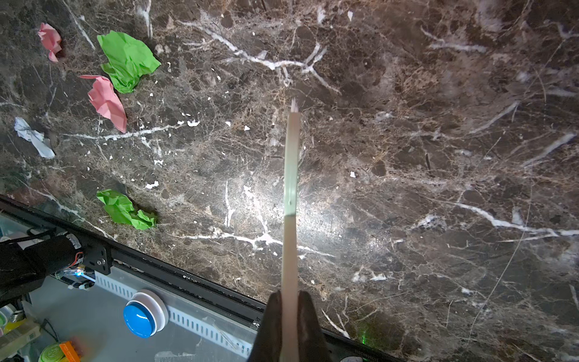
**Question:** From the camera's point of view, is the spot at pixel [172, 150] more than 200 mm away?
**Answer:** yes

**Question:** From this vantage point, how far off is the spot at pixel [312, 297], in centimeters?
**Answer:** The spot at pixel [312, 297] sits about 30.7 cm away.

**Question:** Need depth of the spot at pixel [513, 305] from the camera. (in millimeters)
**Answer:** Its depth is about 231 mm.

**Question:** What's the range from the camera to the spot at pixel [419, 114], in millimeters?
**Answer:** Estimated at 215 mm.

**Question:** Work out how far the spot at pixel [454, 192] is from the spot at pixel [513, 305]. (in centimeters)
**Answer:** About 14.3 cm apart.

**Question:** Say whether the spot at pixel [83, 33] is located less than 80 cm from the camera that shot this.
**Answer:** yes

